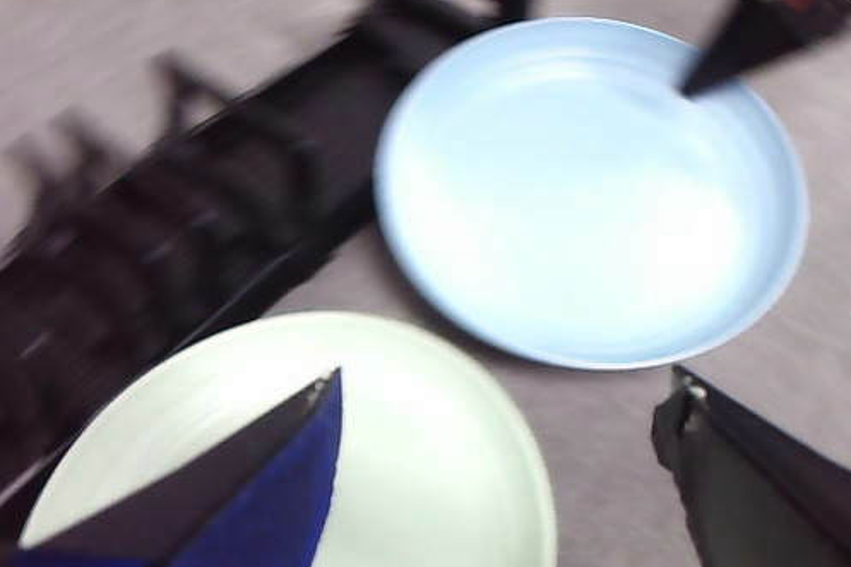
1. Does the ray from the fingers go within 0.04 meters of the blue plate at (588, 185)?
No
2. Looking at the gripper, is the green plate at (392, 495) off to its left or its right?
Left, I think.
3. Estimate how much forward motion is left before the fingertips draw even with the green plate at (392, 495). Answer in metres.
About 0.159 meters along the axis.
